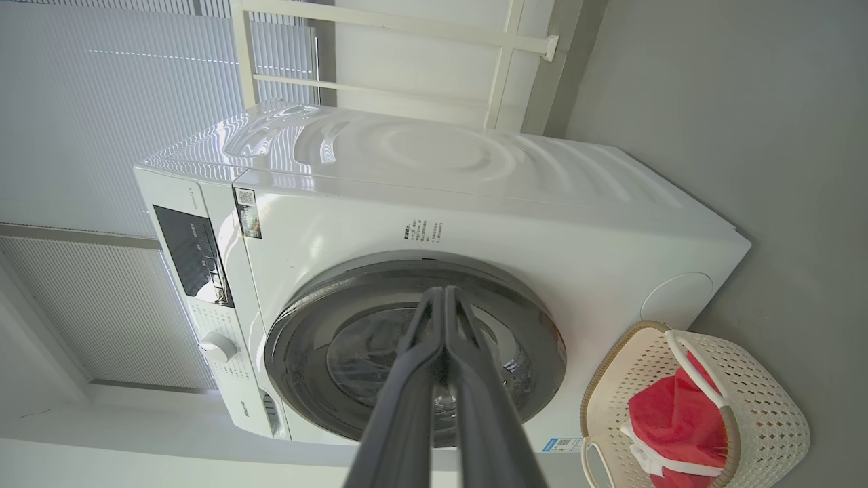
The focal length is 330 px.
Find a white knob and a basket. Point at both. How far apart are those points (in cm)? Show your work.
White knob: pixel (218, 350), depth ≈ 48.6 cm
Basket: pixel (763, 419), depth ≈ 30.5 cm
Difference in the image plane ≈ 64.3 cm
Depth difference = 48.6 - 30.5 = 18.1 cm
Straight-line distance = √(difference in the image plane² + depth difference²) = √(64.3² + 18.1²) = 66.8 cm
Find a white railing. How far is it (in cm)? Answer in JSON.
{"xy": [504, 38], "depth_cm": 98.4}
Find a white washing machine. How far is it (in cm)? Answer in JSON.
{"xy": [329, 209], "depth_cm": 39.6}
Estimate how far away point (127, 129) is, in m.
1.116
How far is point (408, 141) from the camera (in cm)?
54.9
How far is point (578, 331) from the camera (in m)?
0.491
